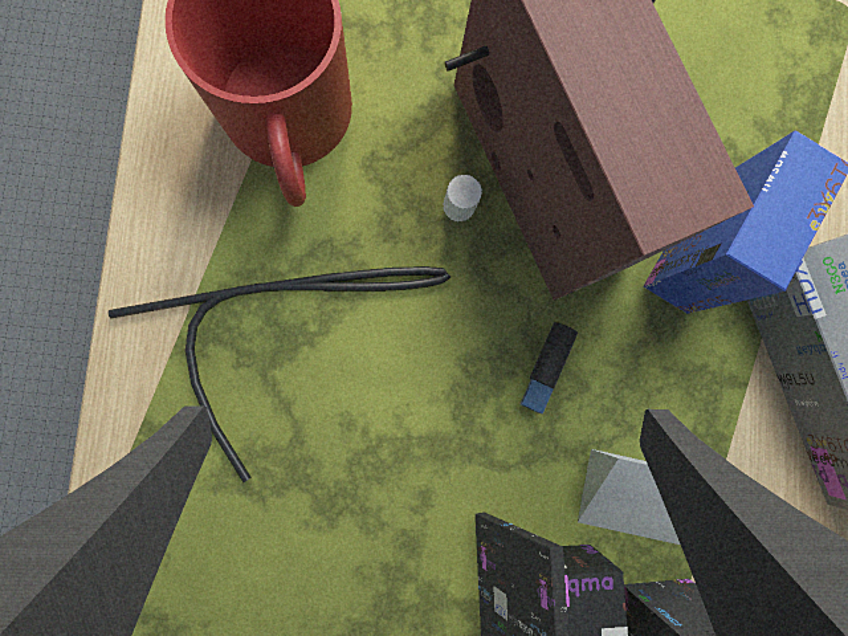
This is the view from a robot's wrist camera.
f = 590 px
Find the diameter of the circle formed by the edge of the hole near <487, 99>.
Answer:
About 40 mm.
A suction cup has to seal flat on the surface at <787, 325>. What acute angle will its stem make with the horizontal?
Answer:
About 0°.
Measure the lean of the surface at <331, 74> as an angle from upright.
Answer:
About 0°.
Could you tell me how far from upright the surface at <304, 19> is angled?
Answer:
About 1°.
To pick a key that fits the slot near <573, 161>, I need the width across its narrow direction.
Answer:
About 13 mm.
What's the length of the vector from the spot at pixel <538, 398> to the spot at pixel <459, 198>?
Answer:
About 129 mm.
